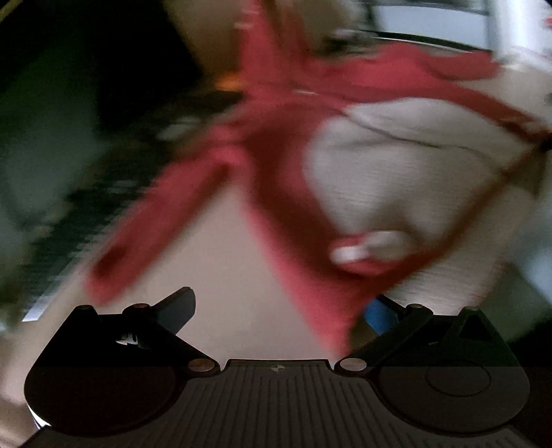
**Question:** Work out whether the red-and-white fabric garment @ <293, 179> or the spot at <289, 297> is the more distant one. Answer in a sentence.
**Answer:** The red-and-white fabric garment @ <293, 179> is further away.

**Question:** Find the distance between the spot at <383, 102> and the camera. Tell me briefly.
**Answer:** 11.4 in, roughly.

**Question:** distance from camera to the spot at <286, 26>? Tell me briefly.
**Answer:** Close to 14.3 in.

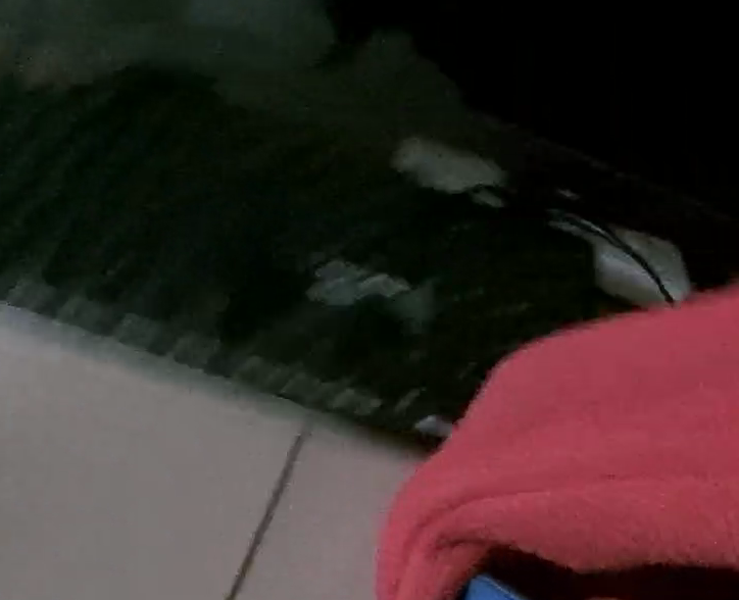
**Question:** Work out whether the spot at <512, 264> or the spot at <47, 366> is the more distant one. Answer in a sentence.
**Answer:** The spot at <512, 264> is further away.

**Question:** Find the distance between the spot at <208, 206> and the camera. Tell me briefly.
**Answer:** 12.0 in, roughly.

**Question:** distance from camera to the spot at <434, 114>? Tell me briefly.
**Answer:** Close to 11.7 in.

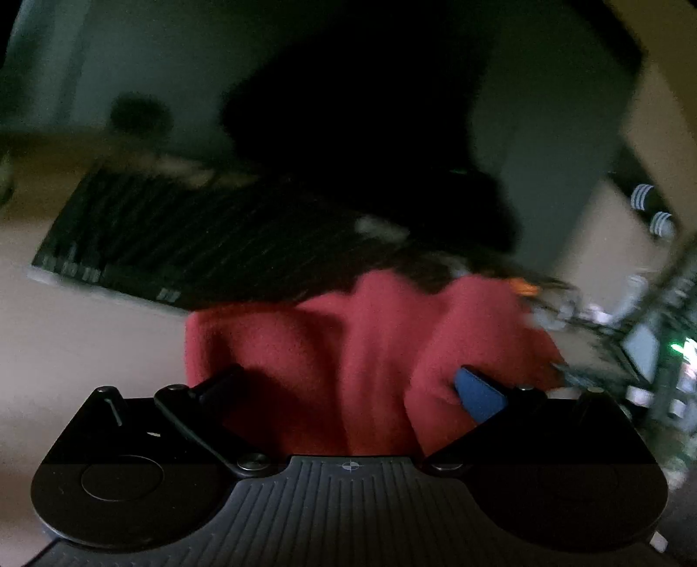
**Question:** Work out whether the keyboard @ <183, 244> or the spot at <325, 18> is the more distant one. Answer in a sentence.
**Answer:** The keyboard @ <183, 244> is further away.

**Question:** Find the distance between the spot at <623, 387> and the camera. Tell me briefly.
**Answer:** 20.1 in, roughly.

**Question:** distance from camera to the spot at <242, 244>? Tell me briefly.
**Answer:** Close to 9.9 in.

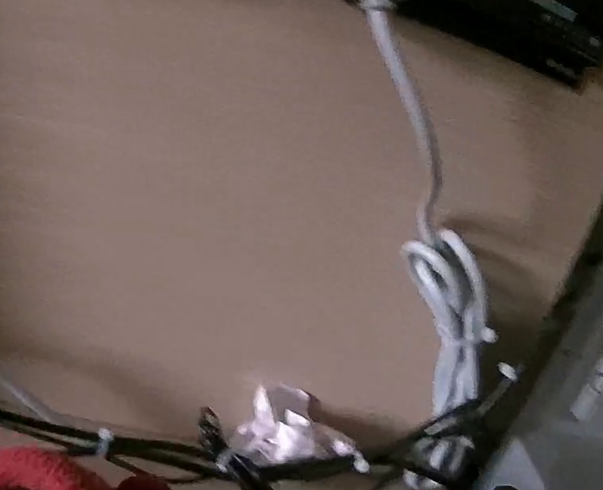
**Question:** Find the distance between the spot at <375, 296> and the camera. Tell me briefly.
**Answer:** 13.5 in, roughly.

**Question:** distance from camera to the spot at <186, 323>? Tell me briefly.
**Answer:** Close to 13.4 in.

